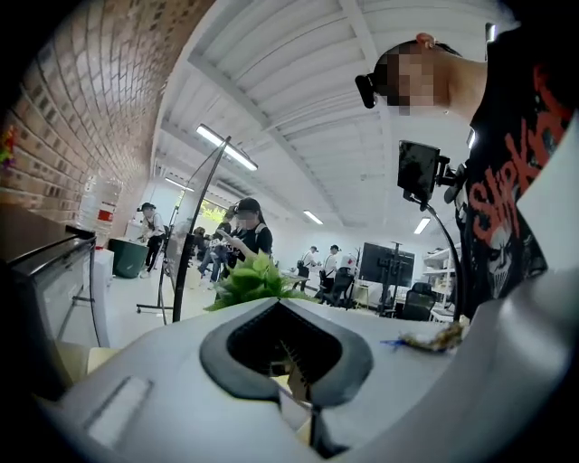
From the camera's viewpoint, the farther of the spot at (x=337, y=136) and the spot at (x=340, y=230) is the spot at (x=340, y=230).
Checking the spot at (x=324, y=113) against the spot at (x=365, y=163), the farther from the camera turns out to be the spot at (x=365, y=163).
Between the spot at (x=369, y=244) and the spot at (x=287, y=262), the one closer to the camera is the spot at (x=369, y=244).
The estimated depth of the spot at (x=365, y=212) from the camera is 3.9 m.
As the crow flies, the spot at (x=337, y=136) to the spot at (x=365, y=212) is 2.8 m.
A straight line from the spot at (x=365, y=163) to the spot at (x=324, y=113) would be 1.1 m long.
